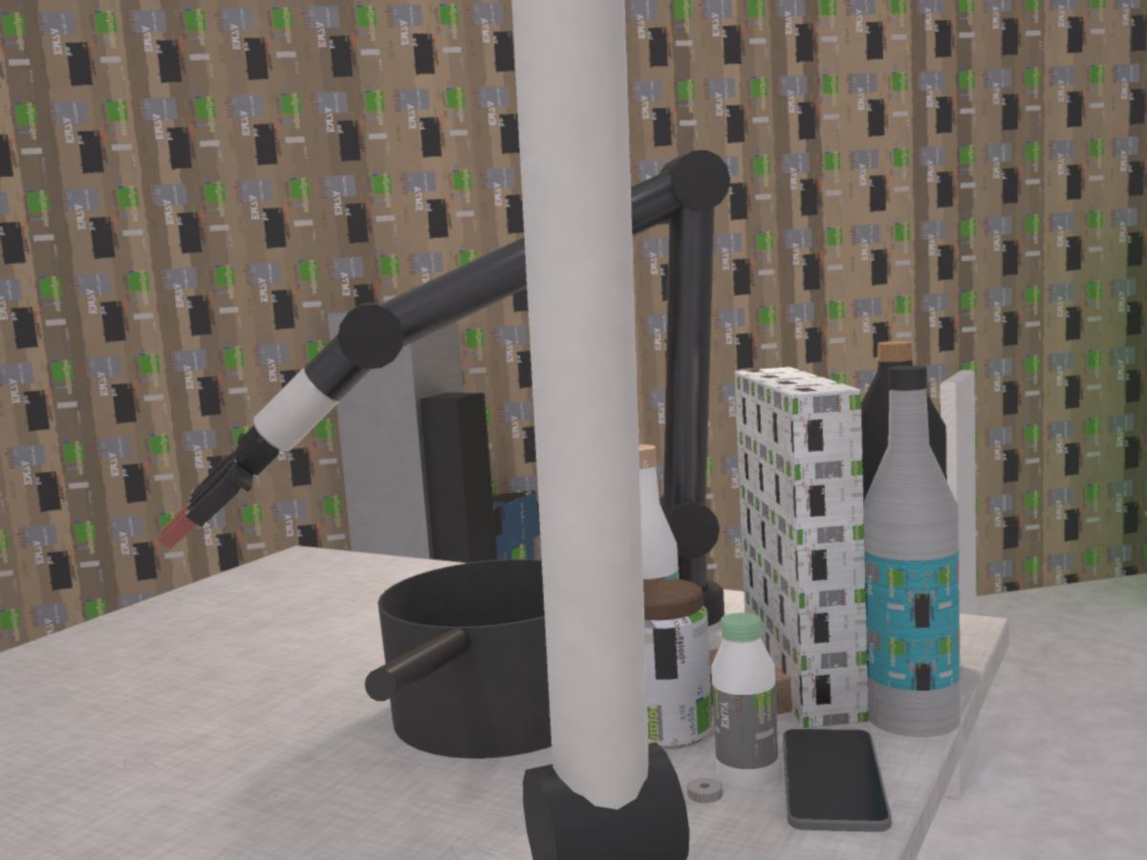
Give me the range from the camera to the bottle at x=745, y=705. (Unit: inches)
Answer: Looks like 31.4 inches.
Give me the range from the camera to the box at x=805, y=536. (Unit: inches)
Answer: Looks like 34.5 inches.
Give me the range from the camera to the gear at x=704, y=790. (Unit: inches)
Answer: Looks like 31.2 inches.
